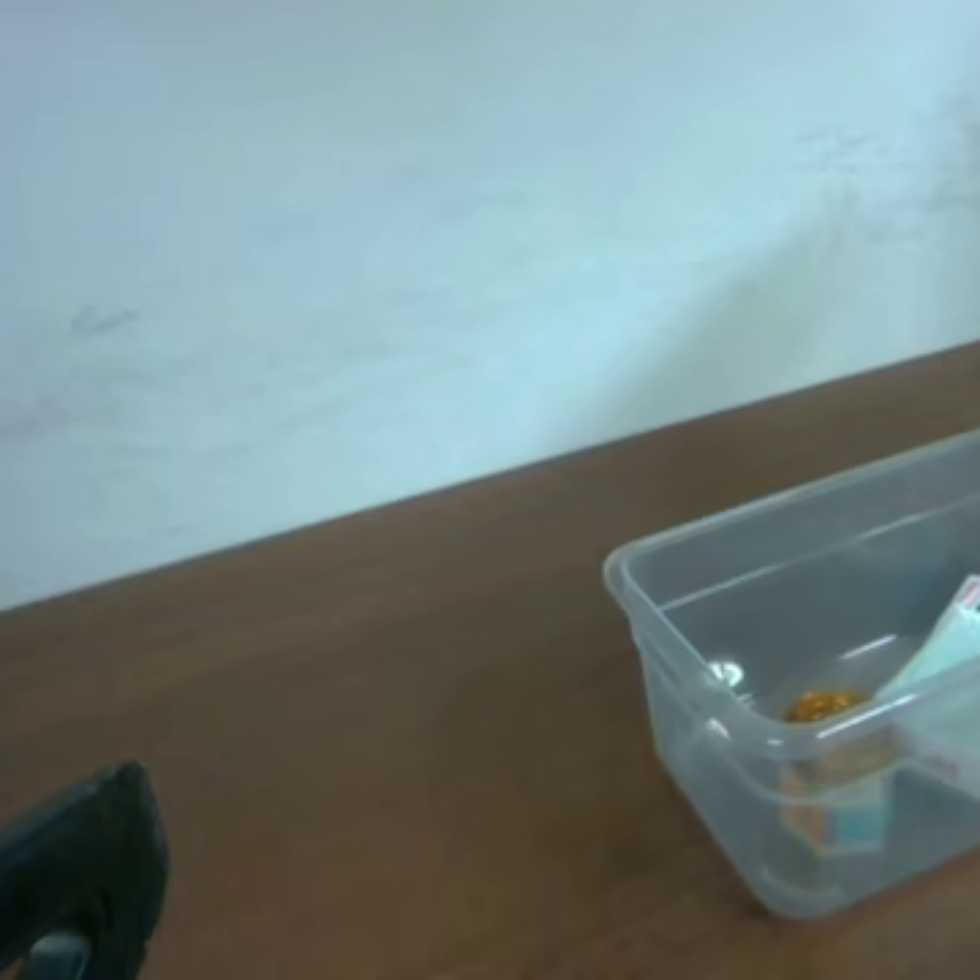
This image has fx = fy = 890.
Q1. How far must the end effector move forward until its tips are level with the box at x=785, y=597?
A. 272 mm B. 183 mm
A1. A.

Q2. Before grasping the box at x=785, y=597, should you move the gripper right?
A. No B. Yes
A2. B.

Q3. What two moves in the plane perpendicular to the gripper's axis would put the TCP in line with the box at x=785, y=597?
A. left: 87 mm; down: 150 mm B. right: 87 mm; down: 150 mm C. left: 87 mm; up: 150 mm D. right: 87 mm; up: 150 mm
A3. B.

